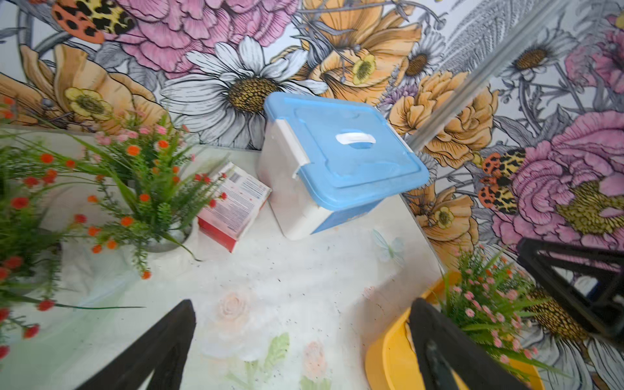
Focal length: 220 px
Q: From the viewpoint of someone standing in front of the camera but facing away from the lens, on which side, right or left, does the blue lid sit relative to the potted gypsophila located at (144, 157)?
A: Right
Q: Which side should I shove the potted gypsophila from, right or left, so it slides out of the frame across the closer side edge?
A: Right
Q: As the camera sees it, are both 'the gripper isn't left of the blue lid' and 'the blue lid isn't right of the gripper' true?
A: No
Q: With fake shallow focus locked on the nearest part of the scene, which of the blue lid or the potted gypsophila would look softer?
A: The blue lid
